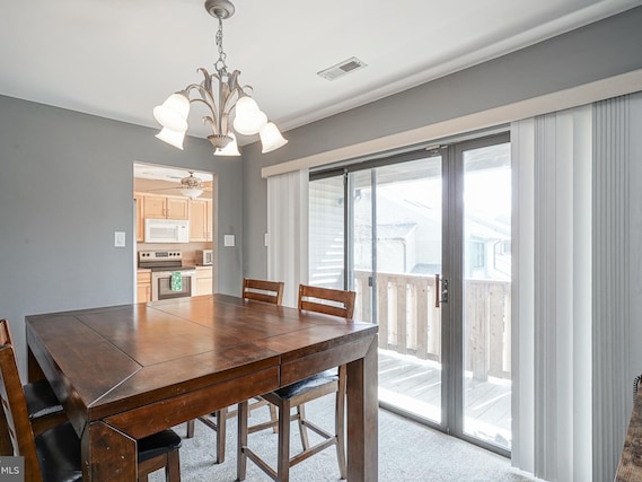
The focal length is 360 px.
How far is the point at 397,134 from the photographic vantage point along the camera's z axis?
2.51 meters

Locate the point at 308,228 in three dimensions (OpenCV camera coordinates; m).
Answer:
(-0.11, -0.11, 3.23)

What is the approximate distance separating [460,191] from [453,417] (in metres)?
1.47

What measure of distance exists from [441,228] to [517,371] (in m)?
0.95

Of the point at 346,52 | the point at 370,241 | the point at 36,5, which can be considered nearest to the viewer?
the point at 36,5

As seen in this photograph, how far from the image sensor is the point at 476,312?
7.83 feet

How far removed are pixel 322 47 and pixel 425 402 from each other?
8.06ft

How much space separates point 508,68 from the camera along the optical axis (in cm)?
206

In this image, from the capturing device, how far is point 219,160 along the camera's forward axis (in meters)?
3.76

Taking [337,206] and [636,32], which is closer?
[636,32]

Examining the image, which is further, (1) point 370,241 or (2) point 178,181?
(2) point 178,181

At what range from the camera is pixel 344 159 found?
287 centimetres

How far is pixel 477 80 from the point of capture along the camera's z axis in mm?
2183

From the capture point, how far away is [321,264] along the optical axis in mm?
3280

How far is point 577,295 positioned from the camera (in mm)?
1809

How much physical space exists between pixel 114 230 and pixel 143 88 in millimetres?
1246

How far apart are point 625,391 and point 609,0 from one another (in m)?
1.72

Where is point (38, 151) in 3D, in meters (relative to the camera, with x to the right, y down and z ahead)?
(-2.16, -0.68, 2.70)

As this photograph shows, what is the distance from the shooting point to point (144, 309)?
2011mm

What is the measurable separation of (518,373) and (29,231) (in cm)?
340

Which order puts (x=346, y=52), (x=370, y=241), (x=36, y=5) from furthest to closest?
(x=370, y=241), (x=346, y=52), (x=36, y=5)

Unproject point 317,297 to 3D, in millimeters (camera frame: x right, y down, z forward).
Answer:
(-22, 324, 2087)

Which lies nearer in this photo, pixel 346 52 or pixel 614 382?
pixel 614 382
